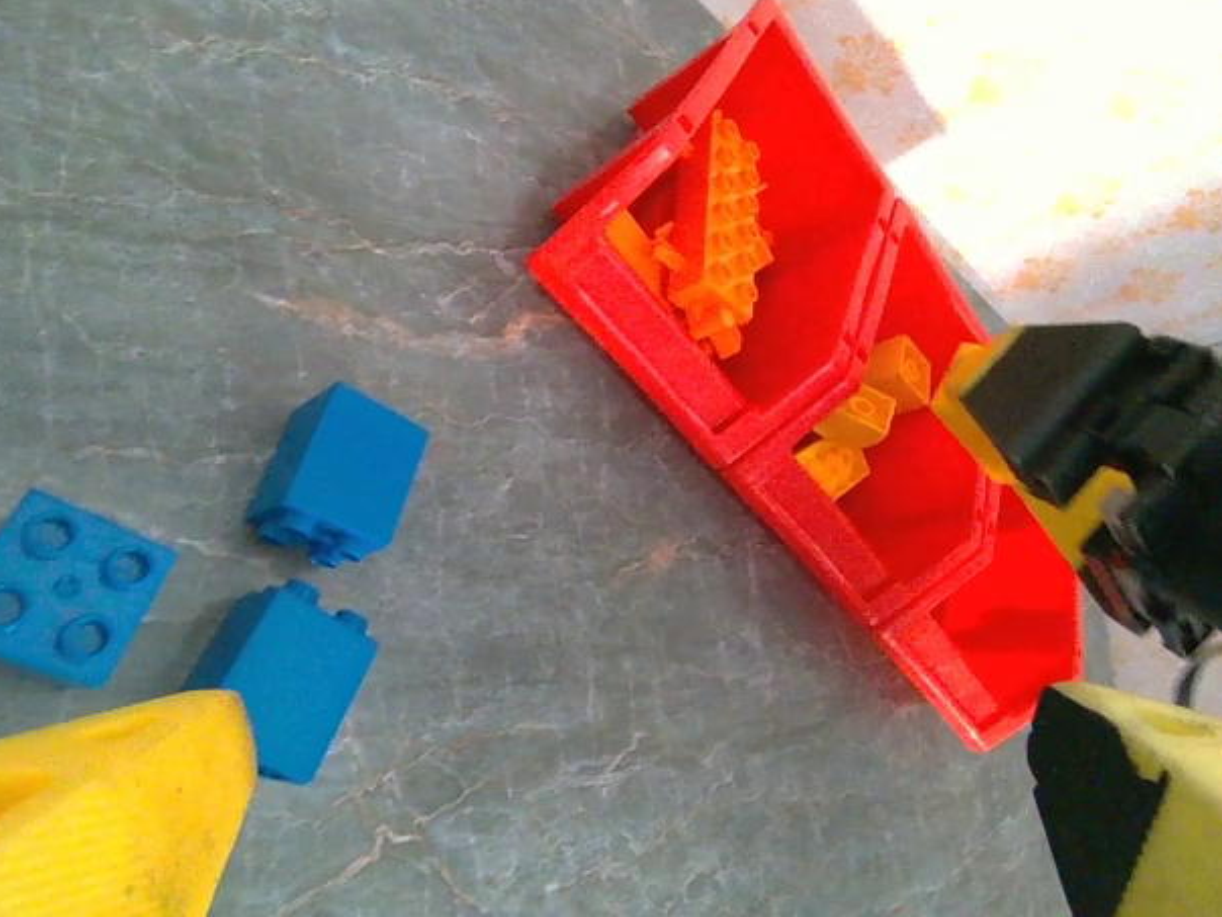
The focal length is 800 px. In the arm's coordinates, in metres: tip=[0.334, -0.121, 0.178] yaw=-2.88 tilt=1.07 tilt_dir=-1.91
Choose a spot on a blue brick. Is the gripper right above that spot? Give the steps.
Blue brick: at (75, 581)
Going straight down, the gripper lands at: (182, 728)
Offset right in the picture: about -0.037 m
Offset up in the picture: about 0.029 m
Picture right, in the arm's axes = (cos(yaw), sin(yaw)) = (cos(-2.88), sin(-2.88)) = (-0.966, -0.259)
Picture up, in the arm's axes = (-sin(yaw), cos(yaw)) = (0.259, -0.966)
Move = offset right * picture right + offset up * picture up = -0.037 * (-0.966, -0.259) + 0.029 * (0.259, -0.966) = (0.043, -0.018) m
Target = tip + move = (0.334, -0.121) + (0.043, -0.018) = (0.377, -0.139) m
Distance to move = sqrt(0.043^2 + (-0.018)^2) = 0.047 m
Lined up (within 0.02 m)? 0.047 >= 0.02, so no
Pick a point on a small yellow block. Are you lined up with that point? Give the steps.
Small yellow block: at (858, 422)
Going straight down, the gripper lands at: (182, 728)
Offset right in the picture: about 0.274 m
Offset up in the picture: about 0.143 m
Picture right, in the arm's axes = (cos(yaw), sin(yaw)) = (cos(-2.88), sin(-2.88)) = (-0.966, -0.259)
Picture up, in the arm's axes = (-sin(yaw), cos(yaw)) = (0.259, -0.966)
Move = offset right * picture right + offset up * picture up = 0.274 * (-0.966, -0.259) + 0.143 * (0.259, -0.966) = (-0.228, -0.209) m
Target = tip + move = (0.334, -0.121) + (-0.228, -0.209) = (0.106, -0.330) m
Distance to move = sqrt((-0.228)^2 + (-0.209)^2) = 0.309 m
Lined up (within 0.02 m)? 0.309 >= 0.02, so no
